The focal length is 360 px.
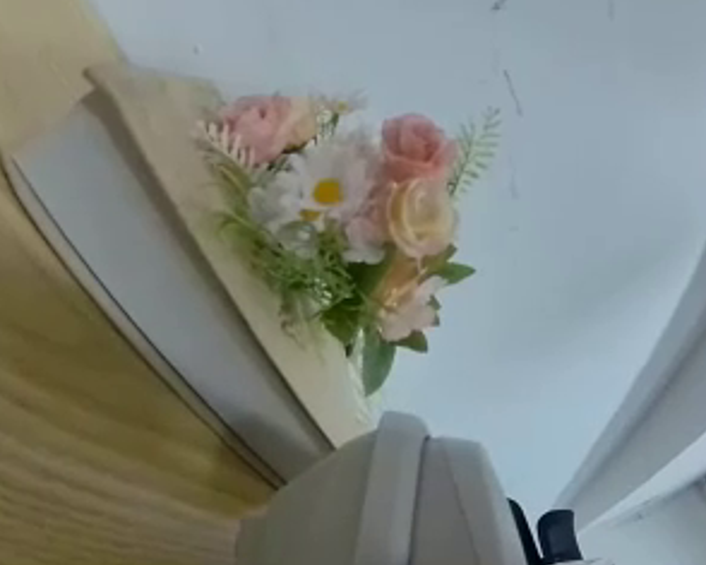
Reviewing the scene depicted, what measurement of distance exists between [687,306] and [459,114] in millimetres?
604

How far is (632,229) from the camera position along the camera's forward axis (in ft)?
1.294

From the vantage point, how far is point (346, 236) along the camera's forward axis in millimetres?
168

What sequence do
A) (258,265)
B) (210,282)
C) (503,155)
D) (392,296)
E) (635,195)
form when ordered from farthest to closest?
(635,195) > (503,155) > (392,296) > (258,265) > (210,282)

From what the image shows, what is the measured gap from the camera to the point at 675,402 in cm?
70.4

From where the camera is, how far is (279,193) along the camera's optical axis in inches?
5.22

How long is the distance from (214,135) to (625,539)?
3532 millimetres

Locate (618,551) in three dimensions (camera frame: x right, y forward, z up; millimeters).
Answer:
(2140, 1876, -2049)

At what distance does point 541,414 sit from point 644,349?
26.1 centimetres

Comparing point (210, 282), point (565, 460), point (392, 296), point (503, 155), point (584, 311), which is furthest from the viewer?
point (565, 460)

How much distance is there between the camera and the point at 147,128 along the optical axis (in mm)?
113

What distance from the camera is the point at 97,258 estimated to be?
0.399ft

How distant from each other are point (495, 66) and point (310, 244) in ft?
0.766

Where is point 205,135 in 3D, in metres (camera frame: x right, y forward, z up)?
(-0.061, 0.154, 0.063)

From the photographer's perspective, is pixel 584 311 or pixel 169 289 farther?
pixel 584 311

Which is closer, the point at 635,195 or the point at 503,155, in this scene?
the point at 503,155

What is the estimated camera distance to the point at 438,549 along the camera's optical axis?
6.0 centimetres

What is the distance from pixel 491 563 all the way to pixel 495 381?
0.536m

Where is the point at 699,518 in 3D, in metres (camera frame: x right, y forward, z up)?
(2.978, 1.788, -1.803)

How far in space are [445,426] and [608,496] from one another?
120.0 centimetres

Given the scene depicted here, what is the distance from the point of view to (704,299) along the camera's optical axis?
1.718ft

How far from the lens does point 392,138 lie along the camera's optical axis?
18.2 centimetres

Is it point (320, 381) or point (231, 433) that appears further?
point (320, 381)
